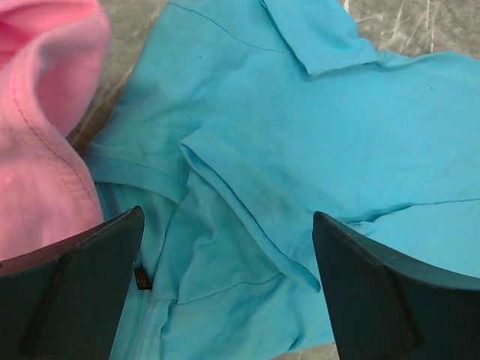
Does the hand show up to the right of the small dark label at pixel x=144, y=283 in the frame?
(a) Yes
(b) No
a
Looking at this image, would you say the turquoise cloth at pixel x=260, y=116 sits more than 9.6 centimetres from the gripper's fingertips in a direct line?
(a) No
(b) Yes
b
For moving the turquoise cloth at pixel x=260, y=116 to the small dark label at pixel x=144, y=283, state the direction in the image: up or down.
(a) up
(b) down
b
